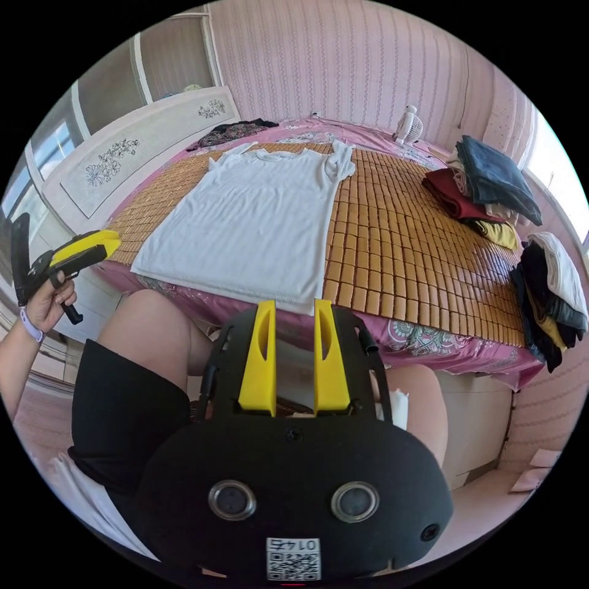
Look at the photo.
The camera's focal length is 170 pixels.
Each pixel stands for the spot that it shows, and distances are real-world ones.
Measured point to point, point (425, 360) and point (443, 274) are 7.8 inches apart.
The estimated depth of point (443, 274) from the camera is 11.1 inches.
distance from point (197, 289) to point (174, 215) is roughly 11.9 inches
Of point (174, 215) and point (299, 296), the one in front from the camera's view is point (299, 296).
The camera depth at point (280, 228) is 13.6 inches.
